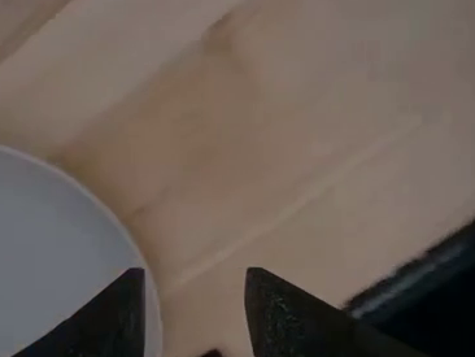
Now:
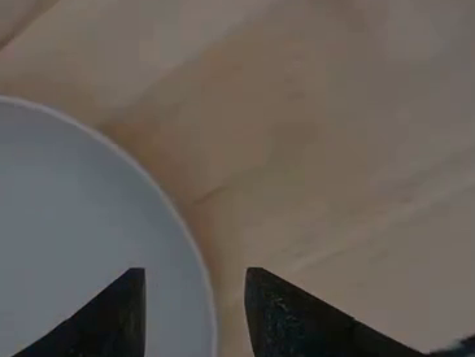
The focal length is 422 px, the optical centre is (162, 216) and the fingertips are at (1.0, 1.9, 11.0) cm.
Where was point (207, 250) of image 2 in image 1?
[146, 251]
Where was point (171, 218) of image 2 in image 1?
[114, 228]
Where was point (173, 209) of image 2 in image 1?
[115, 220]
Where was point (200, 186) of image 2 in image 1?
[135, 200]
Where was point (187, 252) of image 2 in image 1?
[130, 253]
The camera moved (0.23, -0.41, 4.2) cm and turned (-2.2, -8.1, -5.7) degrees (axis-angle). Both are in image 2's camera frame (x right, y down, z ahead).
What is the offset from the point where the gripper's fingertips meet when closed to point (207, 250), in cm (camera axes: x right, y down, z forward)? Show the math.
Match in image 1: (146, 251)
Lens distortion: small
Without the rotation = (146, 251) rotated by (2.2, 8.1, 5.7) degrees = (203, 236)
Parallax in y = 236 - 250 = -14 px
Pixels from centre = 236 - 216 = 20 px
Depth = (focal length · move down - pixels from centre · move ahead) / parallax = (422 · (-0.41) - 20 · 4.2) / (-14) = (-173.02 - 84) / (-14) = -257.02 / (-14) = 18.4 cm
Right of the camera = (x - centre x) · depth / focal length = (207 - 162) · 18.4 / 422 = 2.0 cm
Down from the camera = (y - centre y) · depth / focal length = (250 - 216) · 18.4 / 422 = 1.5 cm
Offset = (right, down, depth) - fingertips = (2.0, 1.5, 18.4) - (1.0, 1.9, 11.0) = (1.0, -0.4, 7.4) cm
Between the fingers? no
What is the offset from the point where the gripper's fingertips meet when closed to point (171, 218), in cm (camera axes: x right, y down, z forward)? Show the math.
Match in image 1: (114, 228)
Lens distortion: small
Without the rotation = (114, 228) rotated by (2.2, 8.1, 5.7) degrees = (174, 210)
Parallax in y = 210 - 218 = -8 px, too small to triangulate
Depth by eye ≈ 17.6 cm
Right of the camera = (x - centre x) · depth / focal length = (171 - 162) · 17.6 / 422 = 0.4 cm
Down from the camera = (y - centre y) · depth / focal length = (218 - 216) · 17.6 / 422 = 0.1 cm
Offset = (right, down, depth) - fingertips = (0.4, 0.1, 17.6) - (1.0, 1.9, 11.0) = (-0.6, -1.8, 6.6) cm
Between the fingers? no
